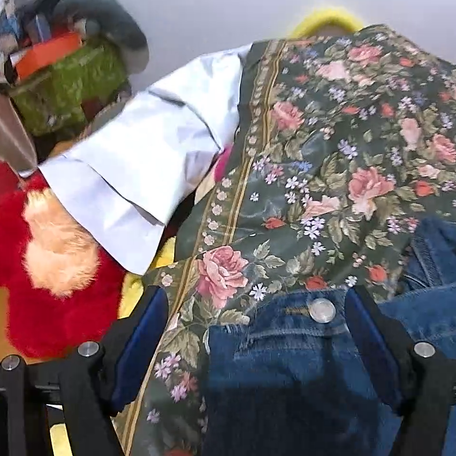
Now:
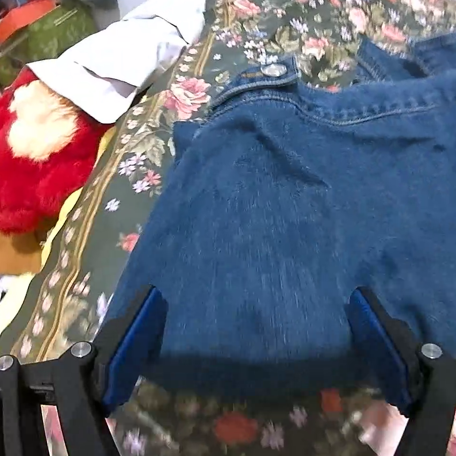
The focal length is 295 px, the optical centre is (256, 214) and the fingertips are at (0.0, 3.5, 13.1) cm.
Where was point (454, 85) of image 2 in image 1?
out of view
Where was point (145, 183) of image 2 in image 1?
[182, 390]
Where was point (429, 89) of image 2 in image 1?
out of view
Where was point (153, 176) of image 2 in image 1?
[190, 379]
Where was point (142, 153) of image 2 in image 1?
[177, 353]
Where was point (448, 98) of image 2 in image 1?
out of view
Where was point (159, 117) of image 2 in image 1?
[192, 307]
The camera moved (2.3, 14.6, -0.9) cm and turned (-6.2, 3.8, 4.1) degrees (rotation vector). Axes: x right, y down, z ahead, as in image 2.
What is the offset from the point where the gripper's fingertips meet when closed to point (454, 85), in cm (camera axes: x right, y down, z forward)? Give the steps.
Same point in image 1: out of view, so can't triangulate
Depth by eye ≈ 20.5 cm
Right of the camera ≈ 18.2 cm
Down from the camera ≈ -11.8 cm
From the fingertips = (right, down, depth) - fingertips = (18.2, -11.8, 20.5) - (0.0, 3.5, 13.1) = (18.2, -15.3, 7.4) cm
Between the fingers? no
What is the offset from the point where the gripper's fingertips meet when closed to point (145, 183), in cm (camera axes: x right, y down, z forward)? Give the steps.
Same point in image 1: (182, 390)
Lens distortion: too large to triangulate
Depth by eye ≈ 20.8 cm
Right of the camera ≈ -8.3 cm
Down from the camera ≈ -2.3 cm
From the fingertips = (right, down, depth) - fingertips = (-8.3, -2.3, 20.8) - (0.0, 3.5, 13.1) = (-8.3, -5.8, 7.7) cm
Between the fingers? no
